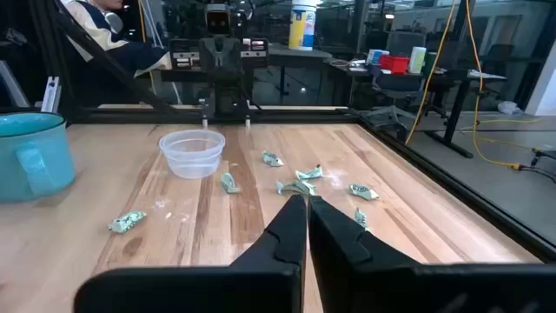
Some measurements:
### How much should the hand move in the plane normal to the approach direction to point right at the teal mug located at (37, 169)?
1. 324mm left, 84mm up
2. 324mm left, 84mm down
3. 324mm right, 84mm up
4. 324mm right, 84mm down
2

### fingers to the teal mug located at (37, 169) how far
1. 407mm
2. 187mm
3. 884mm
1

